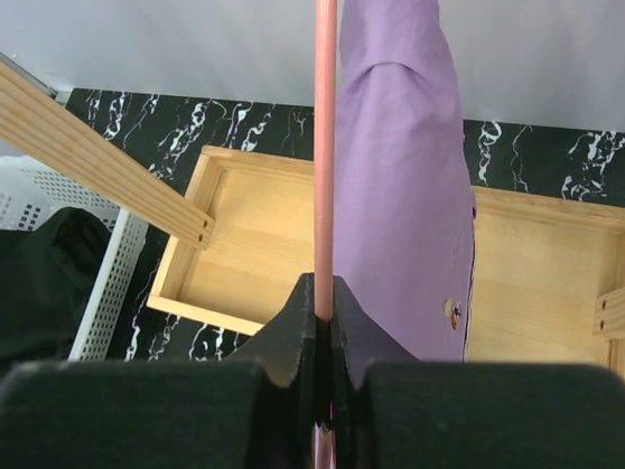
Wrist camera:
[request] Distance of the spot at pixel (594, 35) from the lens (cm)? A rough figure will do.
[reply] 42 cm
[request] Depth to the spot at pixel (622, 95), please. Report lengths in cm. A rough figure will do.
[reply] 49 cm
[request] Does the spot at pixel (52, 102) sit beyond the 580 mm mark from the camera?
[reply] no
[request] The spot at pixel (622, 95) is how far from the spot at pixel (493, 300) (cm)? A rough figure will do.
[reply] 28 cm
